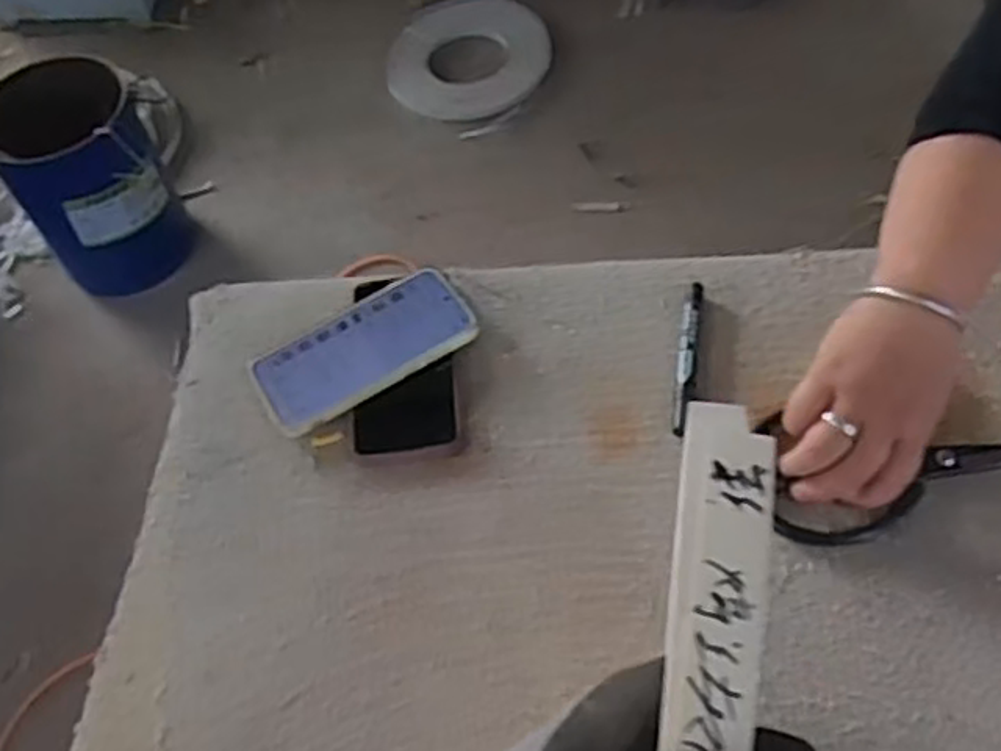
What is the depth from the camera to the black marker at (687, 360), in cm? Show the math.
Edge pixels: (694, 281), (680, 437)
Real size across the view ≈ 11.0 cm
Size in pixels = √((694 - 680)² + (437 - 281)²) = 157 px
Focal length ≈ 970 px
Distance = focal length × real size / size in pixels = 970 × 11.0 / 157 = 68.0 cm
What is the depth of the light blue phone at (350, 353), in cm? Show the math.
Edge pixels: (264, 406), (460, 296)
Real size across the view ≈ 16.4 cm
Size in pixels = √((460 - 264)² + (406 - 296)²) = 225 px
Distance = focal length × real size / size in pixels = 970 × 16.4 / 225 = 70.7 cm
